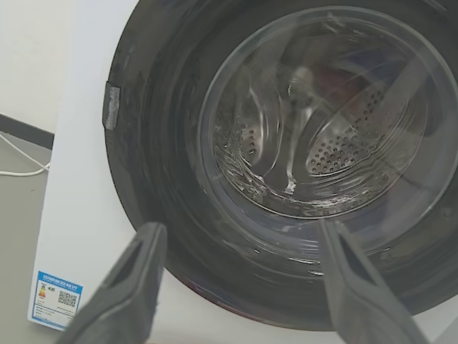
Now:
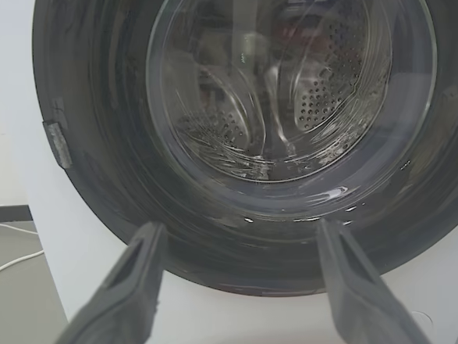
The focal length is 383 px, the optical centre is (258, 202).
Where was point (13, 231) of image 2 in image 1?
[4, 143]
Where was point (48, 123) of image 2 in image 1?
[112, 85]
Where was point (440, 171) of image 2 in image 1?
[414, 267]
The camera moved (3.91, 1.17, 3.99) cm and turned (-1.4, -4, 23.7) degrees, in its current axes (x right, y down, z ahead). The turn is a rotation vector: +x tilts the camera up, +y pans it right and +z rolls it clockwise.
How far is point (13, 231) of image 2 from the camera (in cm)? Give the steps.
In image 1: (4, 143)
Lens distortion: small
Corrected for the turn = (4, 143) rotated by (1.4, 4, -23.7) degrees = (36, 234)
Shift in x = 36 - 13 = 23 px
Pixels from centre = 36 - 258 = -222 px
Depth = (focal length * move right - pixels from centre * move ahead) / shift = (383 * 3.91 - (-222) * 3.99) / 23 = (1497.53 - (-885.78)) / 23 = 2383.31 / 23 = 103.6 cm
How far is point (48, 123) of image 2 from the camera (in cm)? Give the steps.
In image 1: (112, 85)
Lens distortion: small
Corrected for the turn = (112, 85) rotated by (1.4, 4, -23.7) degrees = (105, 140)
Shift in x = 105 - 48 = 57 px
Pixels from centre = 105 - 258 = -153 px
Depth = (focal length * move right - pixels from centre * move ahead) / shift = (383 * 3.91 - (-153) * 3.99) / 57 = (1497.53 - (-610.47)) / 57 = 2108 / 57 = 37.0 cm
